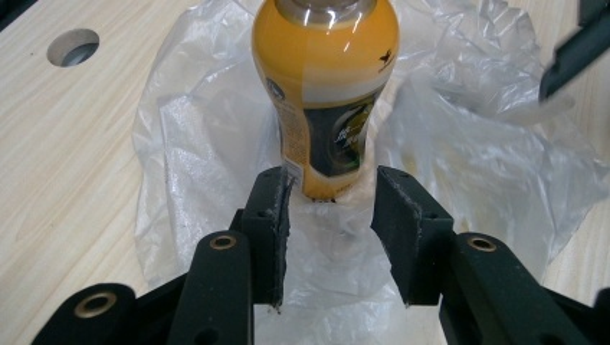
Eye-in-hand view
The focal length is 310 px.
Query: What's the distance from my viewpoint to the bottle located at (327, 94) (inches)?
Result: 4.7 inches
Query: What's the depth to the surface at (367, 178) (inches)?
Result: 9.0 inches
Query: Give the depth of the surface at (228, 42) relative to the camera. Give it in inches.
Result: 8.2 inches
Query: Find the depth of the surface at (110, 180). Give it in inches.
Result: 9.4 inches
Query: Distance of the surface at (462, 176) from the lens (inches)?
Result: 8.2 inches
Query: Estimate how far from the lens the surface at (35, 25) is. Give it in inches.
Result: 12.3 inches
